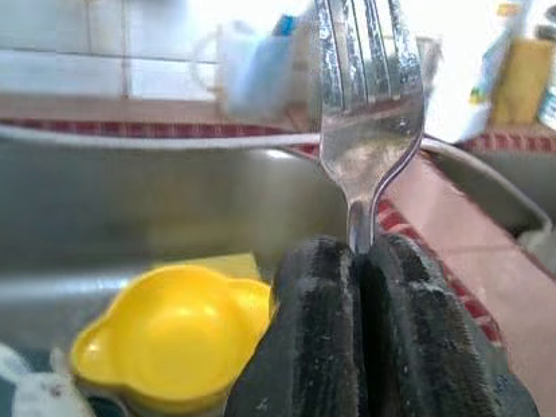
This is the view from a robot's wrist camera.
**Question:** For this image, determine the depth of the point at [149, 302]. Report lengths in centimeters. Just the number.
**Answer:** 41.7

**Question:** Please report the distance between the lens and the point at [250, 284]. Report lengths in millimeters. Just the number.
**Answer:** 423

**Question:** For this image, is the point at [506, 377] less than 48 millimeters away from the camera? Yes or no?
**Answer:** No.

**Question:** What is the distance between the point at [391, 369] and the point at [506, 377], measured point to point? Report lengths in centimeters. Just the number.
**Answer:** 1.4

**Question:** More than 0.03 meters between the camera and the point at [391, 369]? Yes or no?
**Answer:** Yes.

